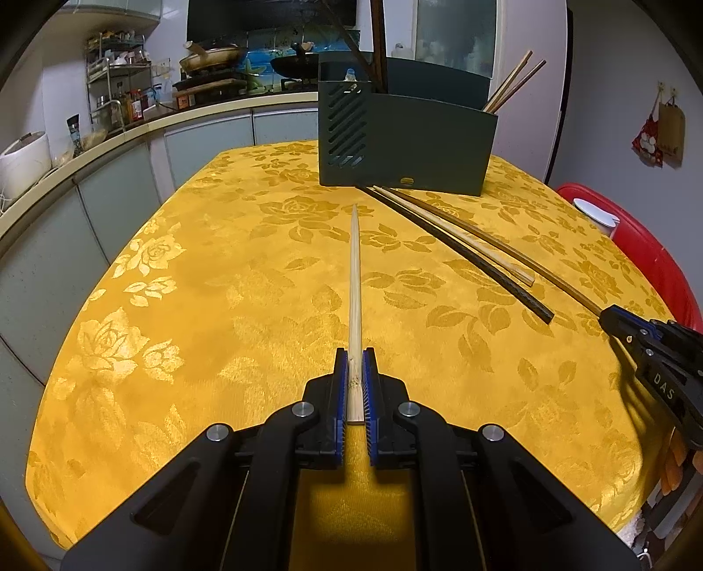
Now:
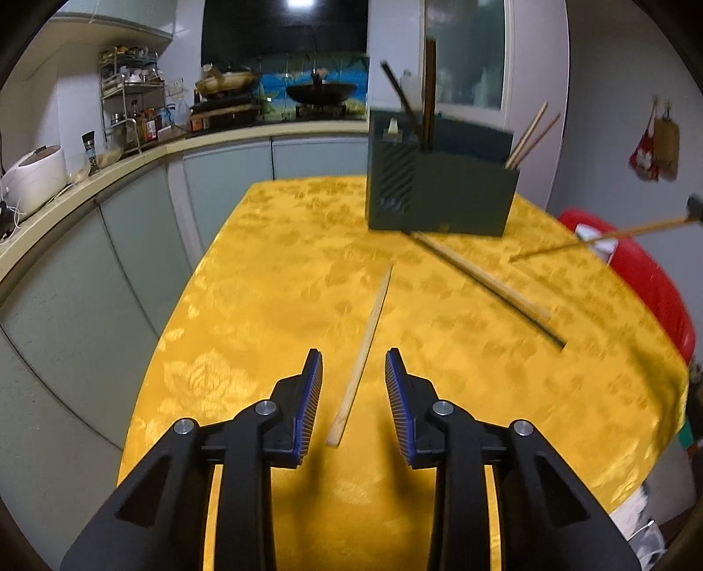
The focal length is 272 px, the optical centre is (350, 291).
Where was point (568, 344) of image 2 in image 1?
[558, 316]
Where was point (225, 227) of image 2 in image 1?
[177, 191]
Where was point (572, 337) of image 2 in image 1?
[563, 308]
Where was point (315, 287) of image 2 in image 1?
[237, 241]
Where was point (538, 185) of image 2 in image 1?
[534, 158]
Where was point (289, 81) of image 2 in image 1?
[276, 55]
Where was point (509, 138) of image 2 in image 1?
[485, 81]
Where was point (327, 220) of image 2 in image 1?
[279, 177]
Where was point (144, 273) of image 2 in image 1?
hidden
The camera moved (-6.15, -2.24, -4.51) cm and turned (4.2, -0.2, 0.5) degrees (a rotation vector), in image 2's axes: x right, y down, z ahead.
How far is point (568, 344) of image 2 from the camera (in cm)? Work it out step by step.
Match in image 1: (558, 316)
Lens distortion: too large to triangulate
Estimated depth ≈ 20.0 cm
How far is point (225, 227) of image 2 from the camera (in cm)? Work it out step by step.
Match in image 1: (177, 191)
Lens distortion: too large to triangulate
Estimated depth ≈ 36.9 cm
